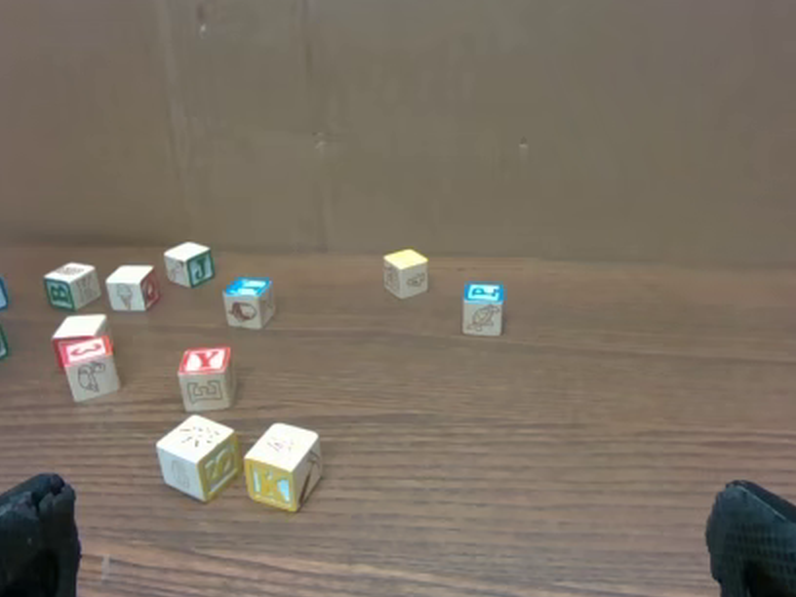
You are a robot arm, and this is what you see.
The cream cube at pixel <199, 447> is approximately 0.04 m in width.
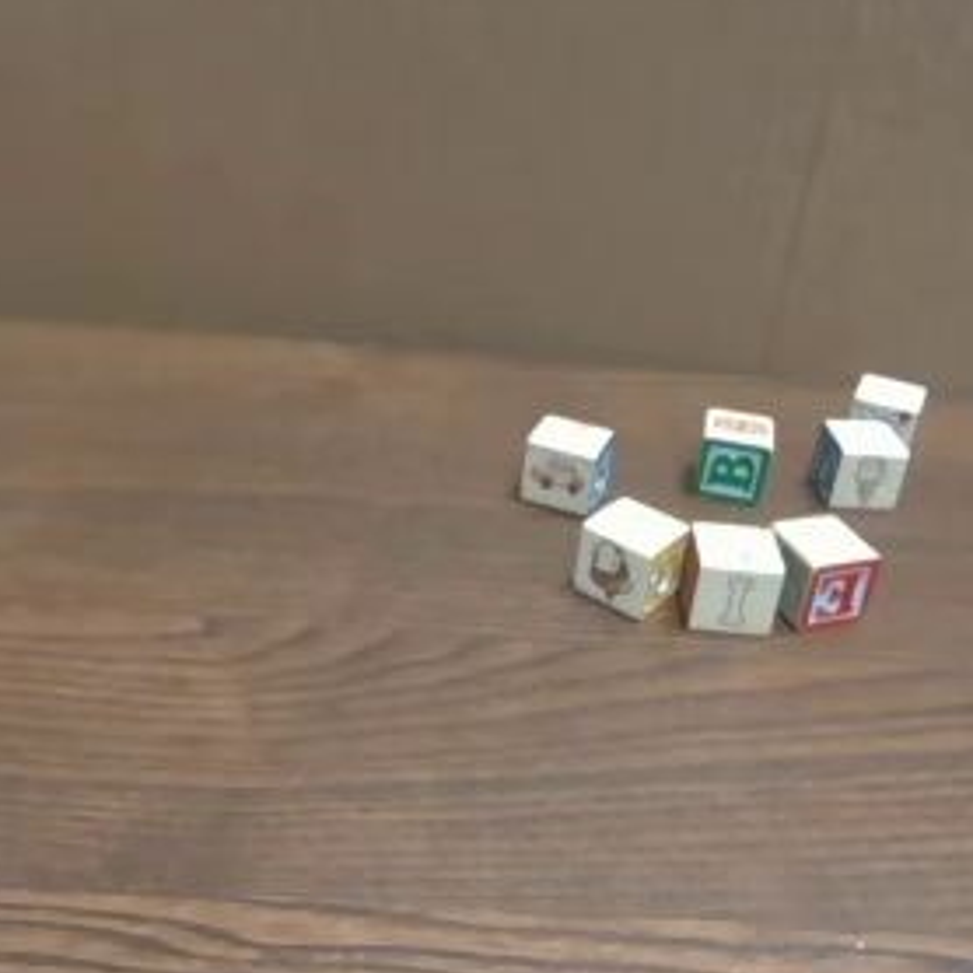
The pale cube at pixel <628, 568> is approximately 0.04 m in width.
